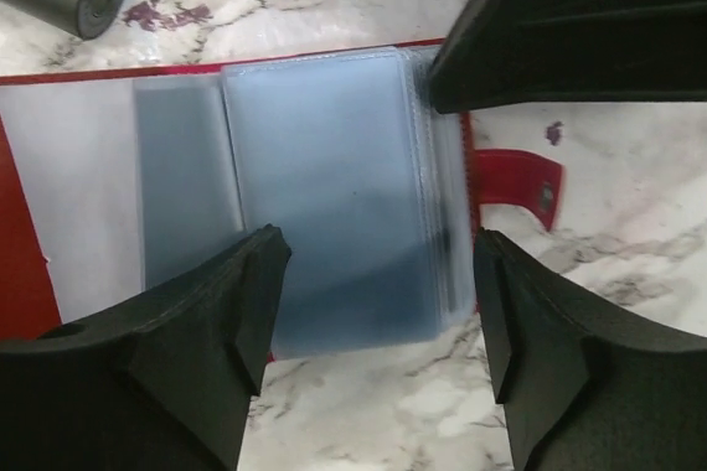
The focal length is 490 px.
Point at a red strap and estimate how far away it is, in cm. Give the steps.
Pixel: (521, 179)
Edges: (508, 204), (527, 153)
Apparent size = √((527 - 508)² + (204 - 153)²) = 54 px
Real size ≈ 2.1 cm
Distance from the camera = focal length × real size / apparent size = 490 × 2.1 / 54 = 19.1 cm
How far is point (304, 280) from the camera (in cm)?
15.5
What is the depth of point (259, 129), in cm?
14.7
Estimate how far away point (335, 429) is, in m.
0.19
